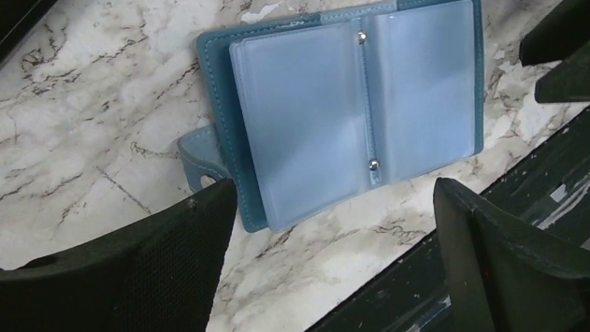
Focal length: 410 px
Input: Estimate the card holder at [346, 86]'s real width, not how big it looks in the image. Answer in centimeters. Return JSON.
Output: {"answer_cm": 9.8}
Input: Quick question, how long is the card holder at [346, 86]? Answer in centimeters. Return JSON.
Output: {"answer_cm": 17.3}
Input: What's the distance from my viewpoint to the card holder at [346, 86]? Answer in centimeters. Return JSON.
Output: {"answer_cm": 20.7}
